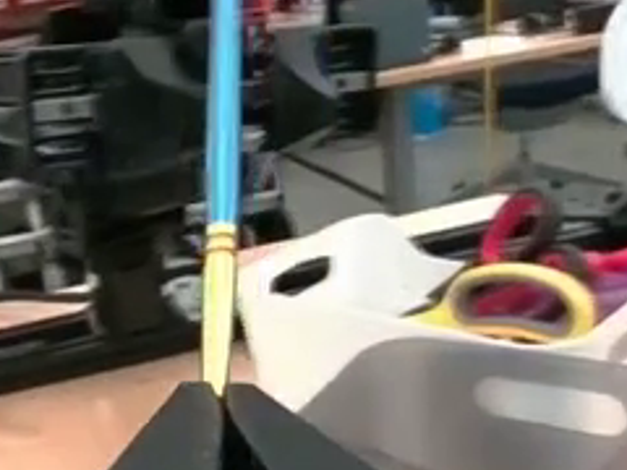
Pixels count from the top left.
Tell me which of the spot at pixel [254, 421] and the spot at pixel [599, 257] sits nearer to the lens. Reply in plain English.
Answer:
For the spot at pixel [254, 421] versus the spot at pixel [599, 257], closer to the camera is the spot at pixel [254, 421].
Estimate how far the spot at pixel [599, 257] lies from the spot at pixel [254, 421] in the physical scene. Answer in millimeters. Reply in plain English.
Answer:
Going straight from the spot at pixel [254, 421] to the spot at pixel [599, 257] covers 390 millimeters.
distance camera the spot at pixel [495, 395]
Answer in millimeters. Reply in plain English.
Answer:
The spot at pixel [495, 395] sits 371 millimeters from the camera.
